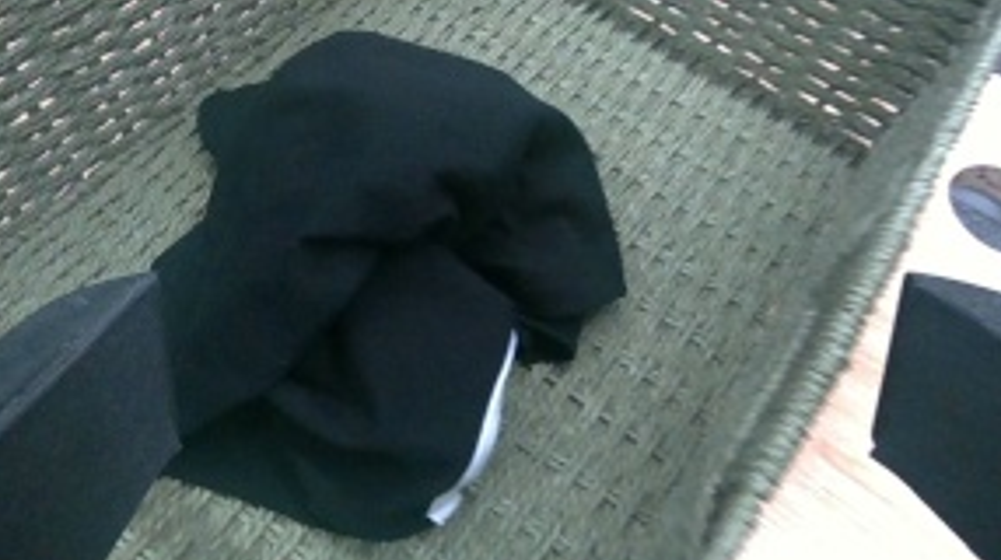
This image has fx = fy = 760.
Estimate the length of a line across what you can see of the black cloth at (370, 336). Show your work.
True size: about 16.2 cm
Edge pixels: (316, 521), (453, 58)
Apparent size = sqrt((453 - 316)^2 + (521 - 58)^2) = 483 px
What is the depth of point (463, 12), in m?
0.371
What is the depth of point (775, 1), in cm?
32.8
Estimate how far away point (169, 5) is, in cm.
28.7
